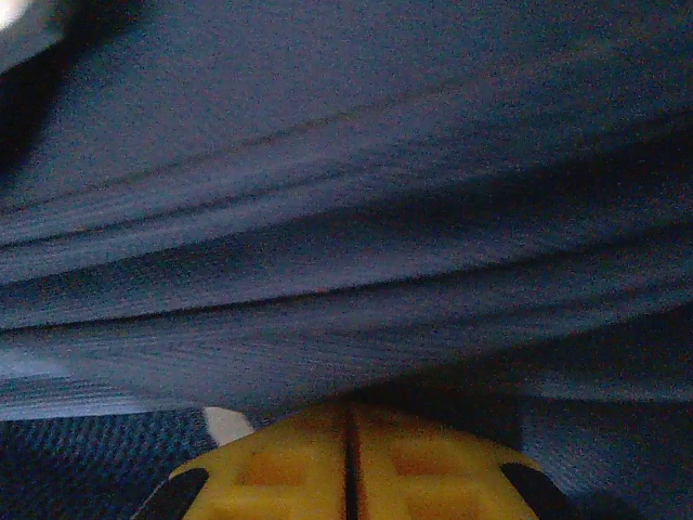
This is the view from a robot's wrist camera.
- please estimate depth for point (270, 479)
- 0.065 m.
- Estimate the distance from the camera to point (140, 342).
- 0.099 m.
- So how far away from us is point (126, 65) in this picture?
- 0.125 m.
- 0.042 m: is point (173, 362) farther than that from the camera? (yes/no)
- Yes.
- Now find how far point (270, 479) is from point (519, 415).
- 0.054 m.
